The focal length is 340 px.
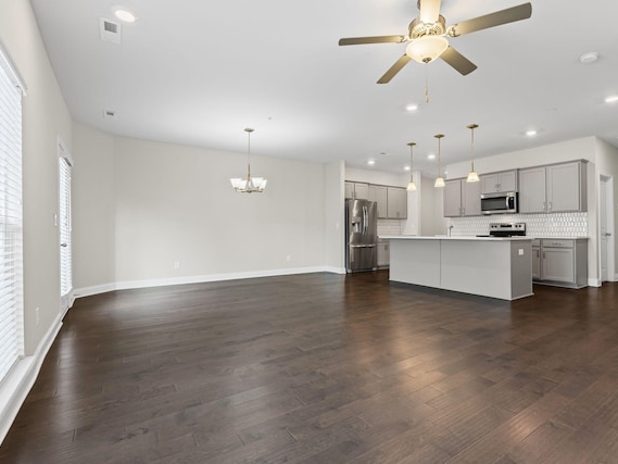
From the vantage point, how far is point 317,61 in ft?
10.9

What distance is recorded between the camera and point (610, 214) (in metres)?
6.34

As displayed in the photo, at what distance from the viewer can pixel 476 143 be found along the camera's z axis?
6.29m

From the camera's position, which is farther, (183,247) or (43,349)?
(183,247)

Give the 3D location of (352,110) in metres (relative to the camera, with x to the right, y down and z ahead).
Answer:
(0.61, -1.68, 4.63)

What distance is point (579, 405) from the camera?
6.17 ft

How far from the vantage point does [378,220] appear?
30.3 feet

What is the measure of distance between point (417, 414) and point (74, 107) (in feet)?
17.6

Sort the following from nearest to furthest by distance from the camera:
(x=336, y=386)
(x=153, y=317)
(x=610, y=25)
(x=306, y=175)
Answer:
1. (x=336, y=386)
2. (x=610, y=25)
3. (x=153, y=317)
4. (x=306, y=175)

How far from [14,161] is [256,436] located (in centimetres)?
234

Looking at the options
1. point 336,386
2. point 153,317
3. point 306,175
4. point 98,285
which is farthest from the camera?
point 306,175

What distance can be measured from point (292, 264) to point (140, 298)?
354 cm

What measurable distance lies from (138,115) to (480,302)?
217 inches

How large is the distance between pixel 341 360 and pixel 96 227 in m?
4.88

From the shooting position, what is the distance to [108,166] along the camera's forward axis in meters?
5.81

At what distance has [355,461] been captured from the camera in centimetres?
147

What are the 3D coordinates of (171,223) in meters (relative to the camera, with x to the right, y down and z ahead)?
(-2.60, -0.16, 6.46)

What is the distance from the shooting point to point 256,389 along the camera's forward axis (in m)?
2.18

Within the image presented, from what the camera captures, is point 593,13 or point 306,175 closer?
point 593,13

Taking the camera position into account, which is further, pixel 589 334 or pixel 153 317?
pixel 153 317

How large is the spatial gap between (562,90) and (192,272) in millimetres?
6471

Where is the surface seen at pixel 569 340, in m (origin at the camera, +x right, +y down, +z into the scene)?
(2.36, 0.98, 2.97)

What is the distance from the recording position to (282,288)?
5941 mm
